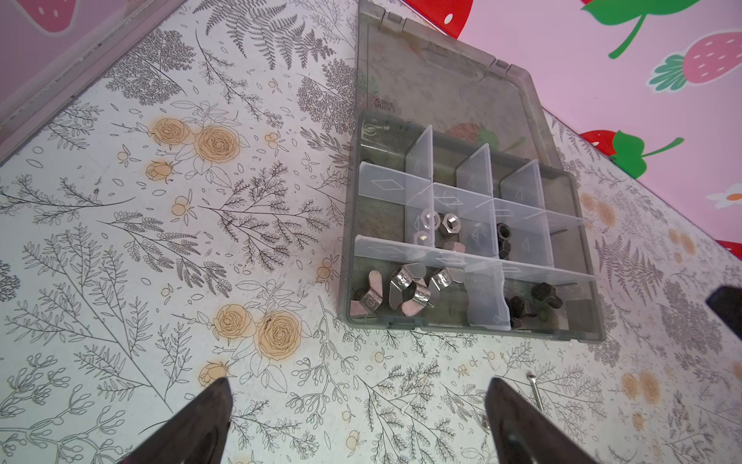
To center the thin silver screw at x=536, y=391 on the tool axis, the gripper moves 8 in to the right and 7 in down.
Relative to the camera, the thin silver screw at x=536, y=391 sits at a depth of 11 in.
